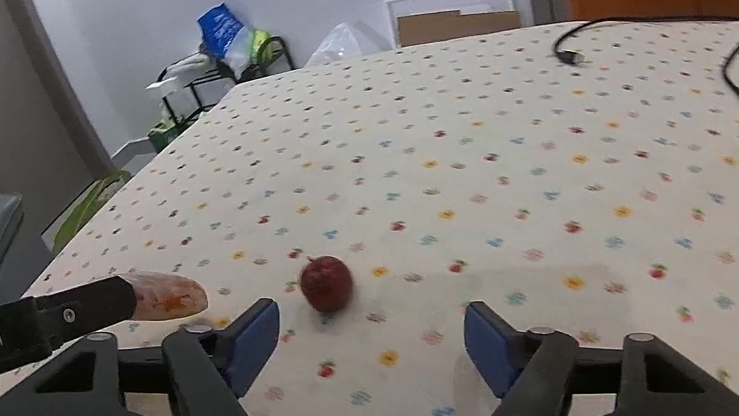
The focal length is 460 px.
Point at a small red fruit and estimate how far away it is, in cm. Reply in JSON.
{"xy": [327, 283], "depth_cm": 19.2}
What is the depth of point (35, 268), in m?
1.207
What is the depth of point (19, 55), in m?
1.900
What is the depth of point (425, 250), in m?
0.216
